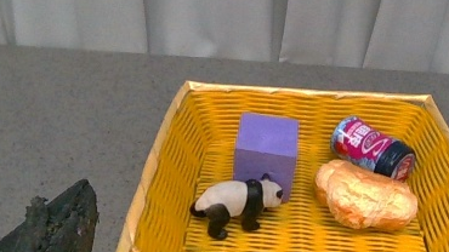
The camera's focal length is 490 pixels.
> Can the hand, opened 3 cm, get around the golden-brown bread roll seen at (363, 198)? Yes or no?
no
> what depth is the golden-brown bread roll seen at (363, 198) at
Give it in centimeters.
42.5 cm
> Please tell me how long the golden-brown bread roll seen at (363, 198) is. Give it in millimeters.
91 mm
